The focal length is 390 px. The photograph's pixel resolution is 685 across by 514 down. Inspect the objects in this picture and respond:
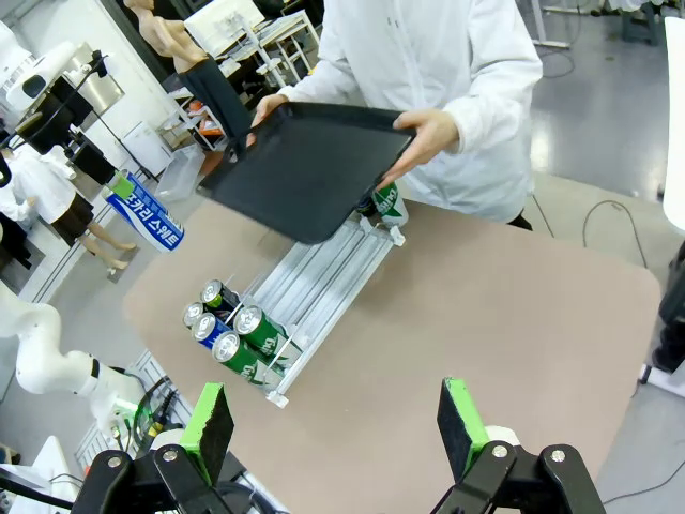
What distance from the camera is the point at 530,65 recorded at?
0.538 metres

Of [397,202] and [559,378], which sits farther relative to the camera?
[397,202]

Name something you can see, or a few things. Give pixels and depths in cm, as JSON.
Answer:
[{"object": "rack", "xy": [322, 296], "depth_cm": 72.6}]

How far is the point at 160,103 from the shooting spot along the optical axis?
3906mm

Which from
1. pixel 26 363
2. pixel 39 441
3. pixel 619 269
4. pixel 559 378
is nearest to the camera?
pixel 559 378

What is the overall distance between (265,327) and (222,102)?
2.197m

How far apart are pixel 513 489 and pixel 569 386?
0.469m

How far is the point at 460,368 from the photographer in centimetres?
54.2

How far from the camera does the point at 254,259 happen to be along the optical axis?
0.886m

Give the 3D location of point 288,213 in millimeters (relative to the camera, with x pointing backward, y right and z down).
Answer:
(-584, -83, -81)

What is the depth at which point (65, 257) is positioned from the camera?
357.0 centimetres

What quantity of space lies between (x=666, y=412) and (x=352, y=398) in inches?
49.69

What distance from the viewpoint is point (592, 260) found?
0.541 metres

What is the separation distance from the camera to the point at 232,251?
94.1cm

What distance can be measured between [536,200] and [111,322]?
119.84 inches

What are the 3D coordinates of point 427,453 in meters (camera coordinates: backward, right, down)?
(-0.488, 0.116, 0.257)

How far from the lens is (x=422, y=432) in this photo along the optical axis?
0.509m

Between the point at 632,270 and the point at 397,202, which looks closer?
the point at 632,270
